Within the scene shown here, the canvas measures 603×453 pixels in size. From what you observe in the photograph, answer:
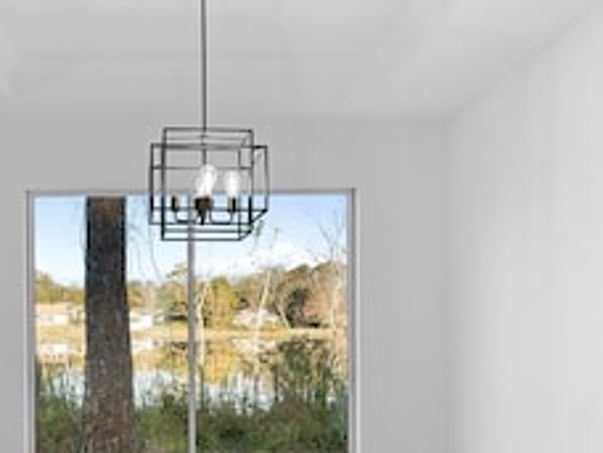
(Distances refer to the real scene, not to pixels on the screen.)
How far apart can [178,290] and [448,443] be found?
84.3 inches

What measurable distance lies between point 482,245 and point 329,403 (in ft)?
5.49

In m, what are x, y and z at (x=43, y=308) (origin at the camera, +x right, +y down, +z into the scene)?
(-1.82, 0.58, 6.54)

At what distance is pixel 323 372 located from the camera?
6.77m

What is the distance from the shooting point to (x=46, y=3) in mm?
4643

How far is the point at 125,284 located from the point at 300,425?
1.59 metres

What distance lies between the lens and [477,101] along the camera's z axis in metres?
6.06

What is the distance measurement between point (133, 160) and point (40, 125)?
26.4 inches

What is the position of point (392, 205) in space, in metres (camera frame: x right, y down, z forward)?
(0.61, -0.13, 6.70)

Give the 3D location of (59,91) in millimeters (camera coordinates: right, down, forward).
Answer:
(-1466, -809, 5724)

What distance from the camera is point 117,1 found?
462 cm

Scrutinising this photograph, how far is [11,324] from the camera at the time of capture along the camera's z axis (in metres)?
6.30

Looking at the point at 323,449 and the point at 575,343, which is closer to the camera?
the point at 575,343

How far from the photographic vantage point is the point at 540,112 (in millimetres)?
4999

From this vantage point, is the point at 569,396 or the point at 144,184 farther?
the point at 144,184

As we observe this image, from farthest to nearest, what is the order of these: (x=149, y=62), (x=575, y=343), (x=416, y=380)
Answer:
(x=416, y=380) > (x=149, y=62) > (x=575, y=343)

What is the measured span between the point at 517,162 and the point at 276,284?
2097 millimetres

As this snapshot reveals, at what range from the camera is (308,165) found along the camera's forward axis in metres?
6.69

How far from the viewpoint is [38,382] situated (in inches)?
255

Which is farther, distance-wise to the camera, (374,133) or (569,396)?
(374,133)

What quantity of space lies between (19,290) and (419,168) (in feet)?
9.39

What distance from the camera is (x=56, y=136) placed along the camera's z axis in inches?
256

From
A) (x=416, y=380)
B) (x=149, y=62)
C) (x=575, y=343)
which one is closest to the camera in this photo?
(x=575, y=343)
